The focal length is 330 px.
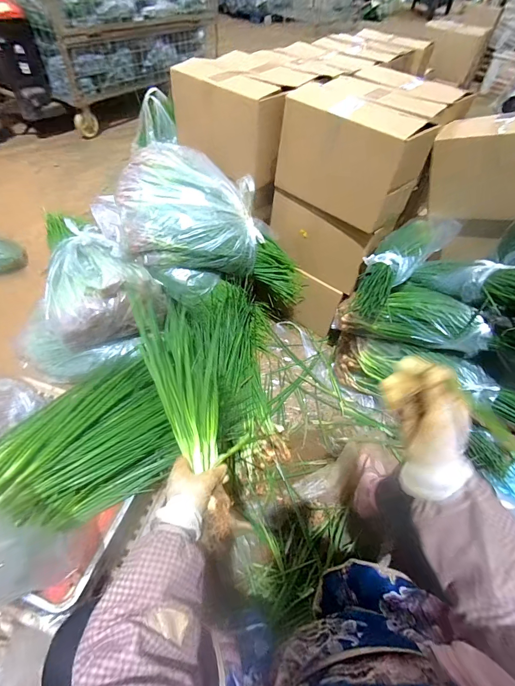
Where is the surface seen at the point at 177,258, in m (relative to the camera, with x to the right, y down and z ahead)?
(-0.223, -0.237, 0.915)

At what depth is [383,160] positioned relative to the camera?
2.463 ft

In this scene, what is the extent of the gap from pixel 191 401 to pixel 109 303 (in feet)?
1.556

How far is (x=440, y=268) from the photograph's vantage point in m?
0.888

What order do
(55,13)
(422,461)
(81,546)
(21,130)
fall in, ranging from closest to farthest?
(422,461), (81,546), (55,13), (21,130)

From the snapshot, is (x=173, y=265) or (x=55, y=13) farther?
(x=55, y=13)

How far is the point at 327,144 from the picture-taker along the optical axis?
827 millimetres

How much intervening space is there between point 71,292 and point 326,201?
29.15 inches

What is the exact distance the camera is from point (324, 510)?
0.849 m

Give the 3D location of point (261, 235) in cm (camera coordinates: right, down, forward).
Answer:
(1.2, -31.1, 94.2)

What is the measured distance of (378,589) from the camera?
491mm

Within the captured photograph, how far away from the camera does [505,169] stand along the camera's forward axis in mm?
863

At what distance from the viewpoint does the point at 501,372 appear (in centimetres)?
87.8

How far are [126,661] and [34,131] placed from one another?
2.611m

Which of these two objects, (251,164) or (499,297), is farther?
(251,164)

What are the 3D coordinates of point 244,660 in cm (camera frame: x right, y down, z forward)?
(-1.8, 42.9, 44.0)

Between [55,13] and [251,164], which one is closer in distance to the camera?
[251,164]

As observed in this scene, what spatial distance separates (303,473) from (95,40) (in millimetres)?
2446

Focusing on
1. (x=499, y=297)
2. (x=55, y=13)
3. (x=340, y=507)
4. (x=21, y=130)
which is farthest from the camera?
(x=21, y=130)

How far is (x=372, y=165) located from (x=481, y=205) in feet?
1.405

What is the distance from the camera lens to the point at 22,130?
1.947m

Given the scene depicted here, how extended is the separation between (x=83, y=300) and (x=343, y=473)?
0.804m

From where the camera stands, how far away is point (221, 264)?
933 mm
